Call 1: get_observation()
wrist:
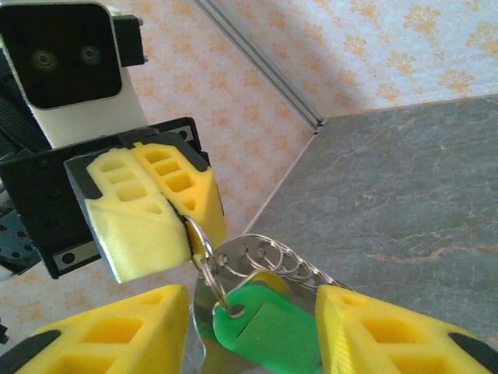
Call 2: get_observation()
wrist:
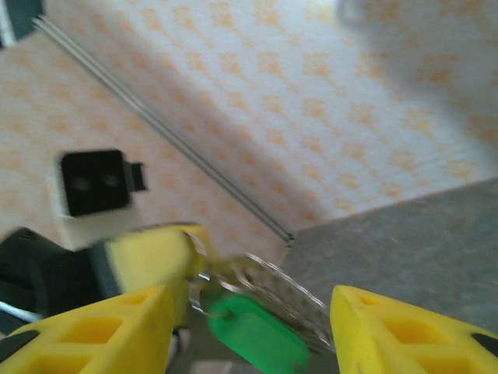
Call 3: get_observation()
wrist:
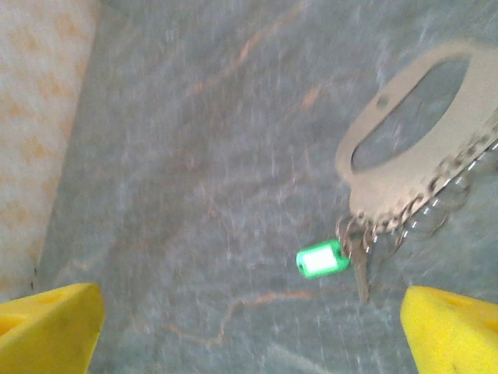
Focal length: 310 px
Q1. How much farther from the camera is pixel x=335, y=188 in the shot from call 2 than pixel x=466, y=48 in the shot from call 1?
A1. 30.1cm

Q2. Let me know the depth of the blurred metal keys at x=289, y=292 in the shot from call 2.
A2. 13.8cm

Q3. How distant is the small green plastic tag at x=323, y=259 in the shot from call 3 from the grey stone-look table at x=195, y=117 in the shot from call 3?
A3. 23.7cm

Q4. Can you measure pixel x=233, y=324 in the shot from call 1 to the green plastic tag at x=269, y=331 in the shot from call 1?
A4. 1.4cm

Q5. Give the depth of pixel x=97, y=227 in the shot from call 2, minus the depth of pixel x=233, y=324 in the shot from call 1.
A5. 9.5cm

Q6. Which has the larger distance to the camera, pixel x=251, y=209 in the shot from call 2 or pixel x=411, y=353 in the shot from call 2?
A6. pixel x=251, y=209 in the shot from call 2

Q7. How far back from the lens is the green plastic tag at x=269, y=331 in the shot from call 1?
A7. 10.4cm

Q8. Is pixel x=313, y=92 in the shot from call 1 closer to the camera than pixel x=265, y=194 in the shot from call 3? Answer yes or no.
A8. no

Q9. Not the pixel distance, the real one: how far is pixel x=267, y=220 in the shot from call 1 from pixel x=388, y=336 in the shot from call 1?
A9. 67.2cm

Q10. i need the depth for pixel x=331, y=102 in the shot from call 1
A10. 79.1cm

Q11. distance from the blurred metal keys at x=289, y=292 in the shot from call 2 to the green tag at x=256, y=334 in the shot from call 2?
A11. 2.3cm

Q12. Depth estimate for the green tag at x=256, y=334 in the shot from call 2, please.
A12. 12.8cm

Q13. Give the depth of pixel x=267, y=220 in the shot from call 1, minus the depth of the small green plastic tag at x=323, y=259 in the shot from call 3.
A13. 52.8cm

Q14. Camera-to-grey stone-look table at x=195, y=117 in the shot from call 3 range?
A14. 36.9cm

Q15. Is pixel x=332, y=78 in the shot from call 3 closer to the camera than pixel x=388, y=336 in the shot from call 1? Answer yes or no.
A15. no

